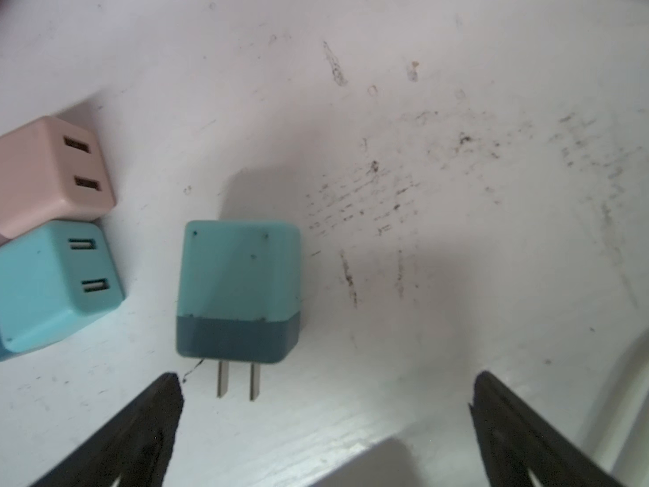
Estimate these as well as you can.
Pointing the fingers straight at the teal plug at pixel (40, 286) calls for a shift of 11.0 cm left and 1.2 cm up.
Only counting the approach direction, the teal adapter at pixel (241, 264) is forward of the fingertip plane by 2.4 cm.
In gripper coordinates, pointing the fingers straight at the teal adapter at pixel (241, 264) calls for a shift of 2.8 cm left and 2.7 cm up.
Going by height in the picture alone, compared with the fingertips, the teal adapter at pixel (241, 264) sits higher.
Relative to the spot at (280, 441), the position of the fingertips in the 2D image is higher.
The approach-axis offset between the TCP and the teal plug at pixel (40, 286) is 3.2 cm.
